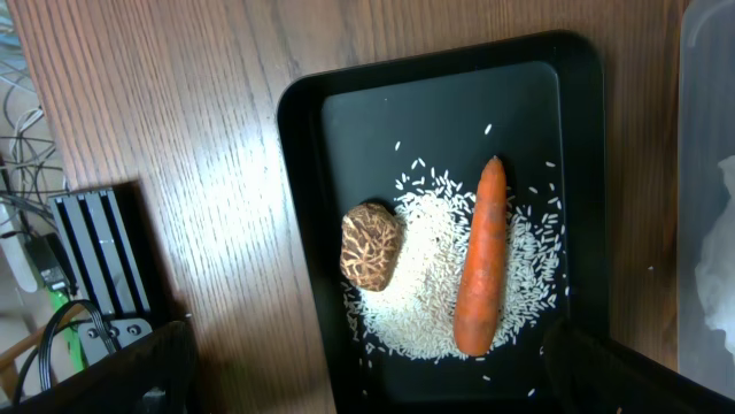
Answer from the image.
Which one's closer to the fingers, the black tray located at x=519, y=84 or the carrot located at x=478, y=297?

the carrot

